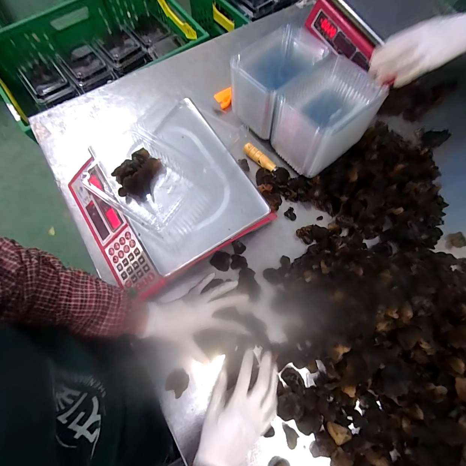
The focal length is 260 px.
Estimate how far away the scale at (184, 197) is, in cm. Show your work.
Edges: (92, 237), (229, 152)
Physical size ≈ 32.2 cm
Size in the image = √((229 − 92)² + (237 − 152)²) = 161 px
Depth = focal length × physical size / size in the image = 260 × 32.2 / 161 = 52.0 cm
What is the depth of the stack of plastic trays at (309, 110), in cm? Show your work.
Edges: (249, 45), (355, 144)
Physical size ≈ 33.2 cm
Size in the image = √((355 − 249)² + (144 − 45)²) = 145 px
Depth = focal length × physical size / size in the image = 260 × 33.2 / 145 = 59.5 cm
